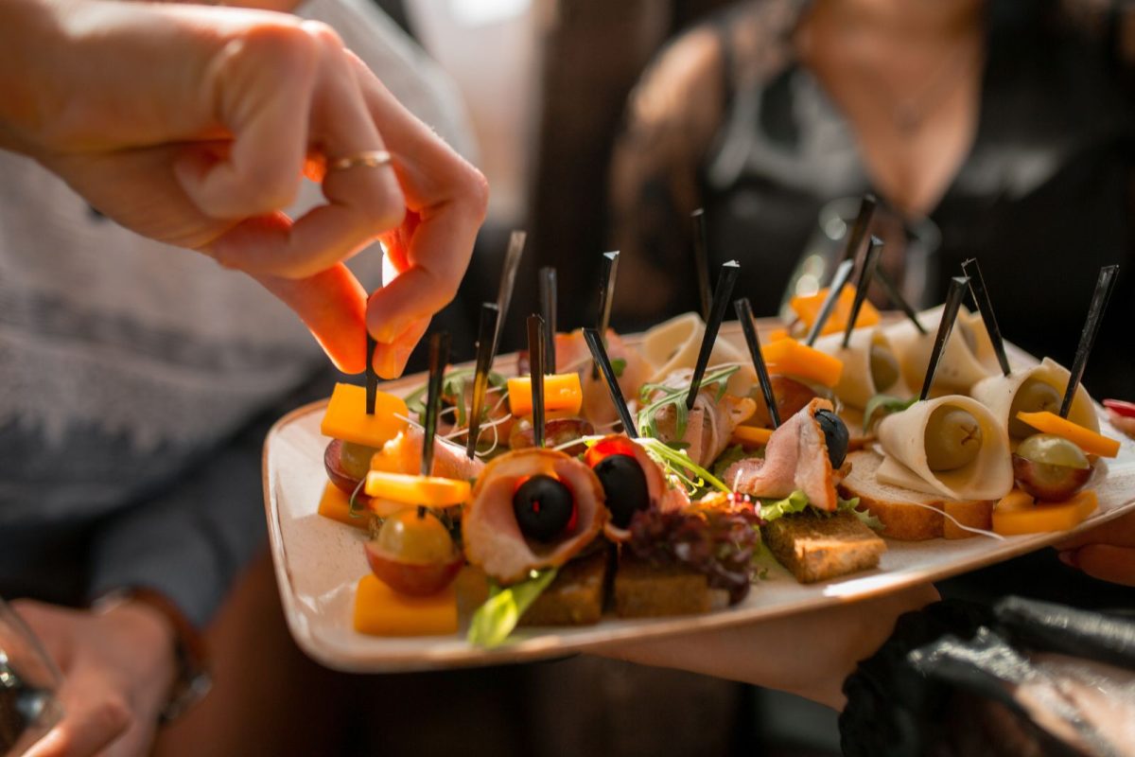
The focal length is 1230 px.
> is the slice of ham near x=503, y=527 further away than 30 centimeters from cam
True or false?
true
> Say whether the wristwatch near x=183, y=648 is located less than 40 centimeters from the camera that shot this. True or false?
false
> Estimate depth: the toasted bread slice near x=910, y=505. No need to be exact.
around 39 centimeters
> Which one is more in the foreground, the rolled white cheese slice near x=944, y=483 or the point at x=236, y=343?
the rolled white cheese slice near x=944, y=483
